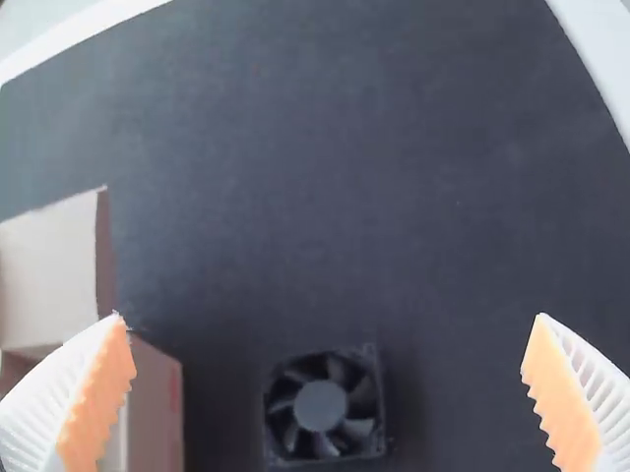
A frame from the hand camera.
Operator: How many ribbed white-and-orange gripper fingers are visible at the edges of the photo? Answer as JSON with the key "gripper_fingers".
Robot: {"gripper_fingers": 2}
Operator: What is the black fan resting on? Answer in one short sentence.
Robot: The black fan is resting on a dark, flat surface.
Operator: depth from camera for the surface at (x=409, y=432)
Reply in plain English.
Robot: The distance between the lens and the surface at (x=409, y=432) is 39.2 cm.
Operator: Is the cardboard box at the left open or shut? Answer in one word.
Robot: Open
